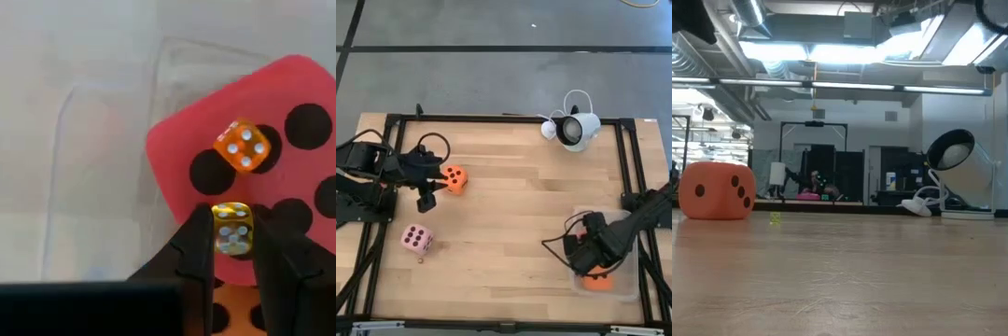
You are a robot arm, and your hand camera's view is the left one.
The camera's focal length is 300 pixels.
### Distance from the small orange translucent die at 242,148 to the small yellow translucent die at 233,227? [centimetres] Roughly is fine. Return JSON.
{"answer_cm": 3}

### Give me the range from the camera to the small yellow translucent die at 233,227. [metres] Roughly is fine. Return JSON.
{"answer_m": 0.10}

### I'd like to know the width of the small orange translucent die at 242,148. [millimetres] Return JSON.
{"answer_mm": 17}

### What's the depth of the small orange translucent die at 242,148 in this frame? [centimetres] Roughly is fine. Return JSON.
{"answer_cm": 11}

